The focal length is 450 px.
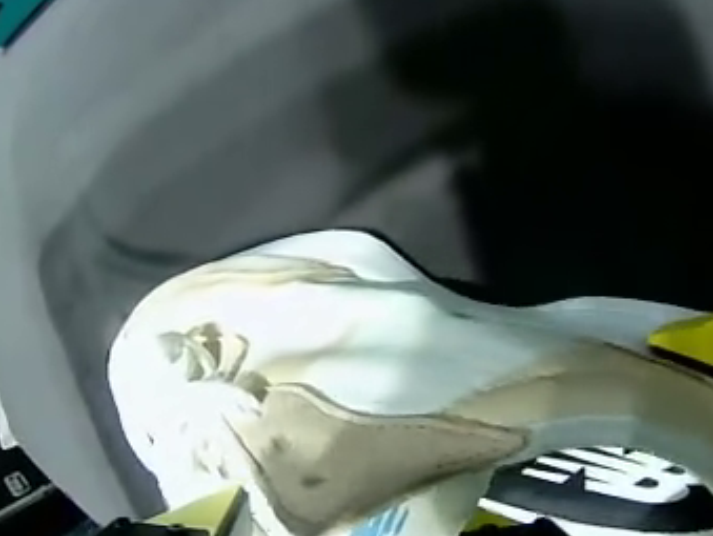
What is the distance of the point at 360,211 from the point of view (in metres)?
0.179

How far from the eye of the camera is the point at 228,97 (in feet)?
0.662

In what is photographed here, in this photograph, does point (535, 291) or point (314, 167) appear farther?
point (314, 167)

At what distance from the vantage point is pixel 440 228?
0.164 meters

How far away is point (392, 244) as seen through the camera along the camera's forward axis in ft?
0.573

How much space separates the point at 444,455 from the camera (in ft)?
0.256

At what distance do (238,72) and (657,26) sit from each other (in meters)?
0.179

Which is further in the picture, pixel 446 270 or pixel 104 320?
pixel 104 320

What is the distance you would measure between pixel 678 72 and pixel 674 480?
0.423 ft

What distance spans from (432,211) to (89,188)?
25.3 centimetres

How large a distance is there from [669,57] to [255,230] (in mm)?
189

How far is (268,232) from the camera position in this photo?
204mm

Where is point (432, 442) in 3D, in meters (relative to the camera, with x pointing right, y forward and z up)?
(0.015, 0.080, -0.033)

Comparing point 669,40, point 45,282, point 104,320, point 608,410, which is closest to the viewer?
point 608,410

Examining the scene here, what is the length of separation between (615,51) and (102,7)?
12.62 inches

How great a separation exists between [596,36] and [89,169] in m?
0.313

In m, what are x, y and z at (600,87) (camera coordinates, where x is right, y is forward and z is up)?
(0.081, 0.126, 0.064)

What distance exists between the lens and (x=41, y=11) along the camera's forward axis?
0.300m

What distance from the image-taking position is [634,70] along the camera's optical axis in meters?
0.118

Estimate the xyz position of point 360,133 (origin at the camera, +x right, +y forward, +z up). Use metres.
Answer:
(0.002, 0.173, 0.054)

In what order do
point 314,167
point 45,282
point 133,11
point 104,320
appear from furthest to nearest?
point 45,282
point 104,320
point 133,11
point 314,167

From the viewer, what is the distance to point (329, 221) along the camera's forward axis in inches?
7.35

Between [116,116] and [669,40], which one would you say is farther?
[116,116]
